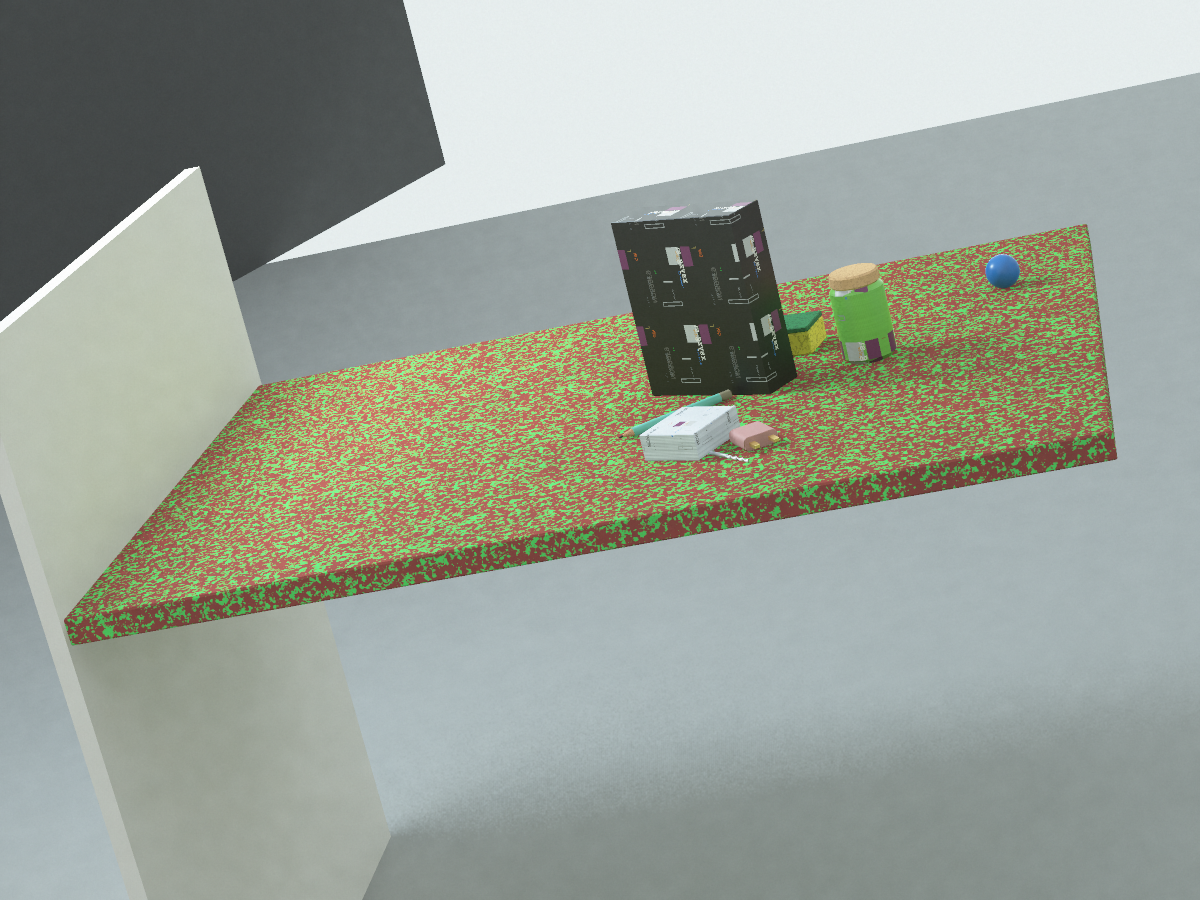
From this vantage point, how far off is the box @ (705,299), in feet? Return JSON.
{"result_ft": 10.0}
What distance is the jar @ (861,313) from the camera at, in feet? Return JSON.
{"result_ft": 10.0}
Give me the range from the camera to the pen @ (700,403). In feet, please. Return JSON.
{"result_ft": 10.0}
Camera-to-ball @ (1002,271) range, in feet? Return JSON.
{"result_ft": 10.5}
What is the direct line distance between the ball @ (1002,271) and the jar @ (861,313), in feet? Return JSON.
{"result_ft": 0.8}
